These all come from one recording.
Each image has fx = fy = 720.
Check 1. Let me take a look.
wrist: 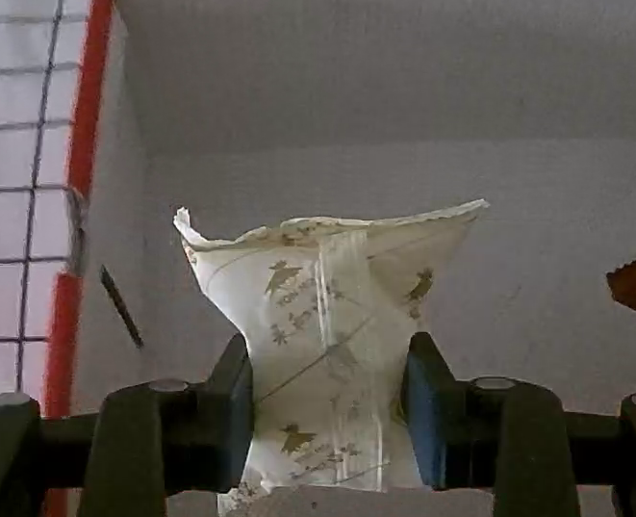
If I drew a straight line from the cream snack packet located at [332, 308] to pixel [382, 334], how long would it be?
0.011 m or so.
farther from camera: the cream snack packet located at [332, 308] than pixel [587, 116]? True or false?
false
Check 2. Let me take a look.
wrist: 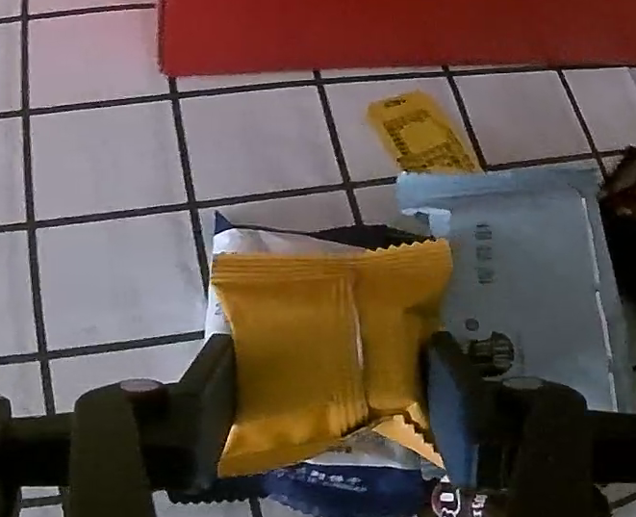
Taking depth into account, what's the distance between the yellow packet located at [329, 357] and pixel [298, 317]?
My estimate is 0.010 m.
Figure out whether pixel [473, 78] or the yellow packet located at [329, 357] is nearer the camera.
The closer one is the yellow packet located at [329, 357].
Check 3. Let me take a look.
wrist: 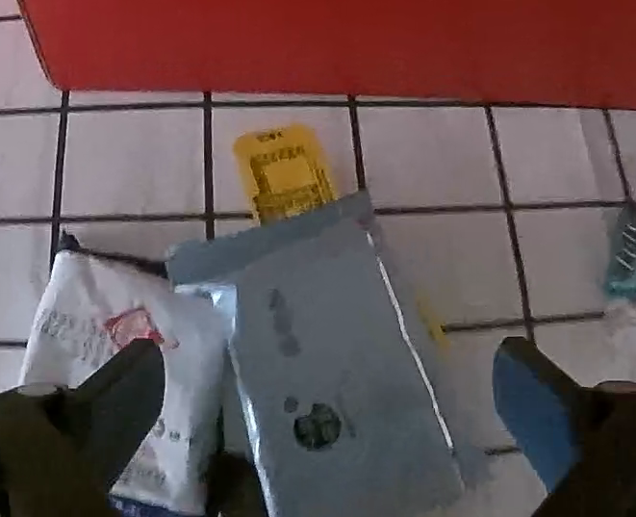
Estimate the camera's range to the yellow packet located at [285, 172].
That's 0.208 m.
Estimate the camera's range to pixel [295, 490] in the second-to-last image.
Its depth is about 0.174 m.
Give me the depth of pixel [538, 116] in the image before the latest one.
Estimated at 0.242 m.
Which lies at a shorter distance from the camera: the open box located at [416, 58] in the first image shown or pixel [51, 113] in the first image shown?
The open box located at [416, 58] in the first image shown is nearer.
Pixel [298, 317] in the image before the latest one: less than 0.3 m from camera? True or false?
true
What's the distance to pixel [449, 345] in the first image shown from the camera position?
Roughly 0.297 m from the viewpoint.
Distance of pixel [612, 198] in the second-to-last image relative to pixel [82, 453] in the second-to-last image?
Straight line: 0.174 m.
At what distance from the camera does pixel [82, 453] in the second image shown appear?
Roughly 0.081 m.
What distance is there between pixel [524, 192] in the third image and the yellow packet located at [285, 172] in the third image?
Just about 0.080 m.
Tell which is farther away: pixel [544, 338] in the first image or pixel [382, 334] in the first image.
That's pixel [544, 338] in the first image.
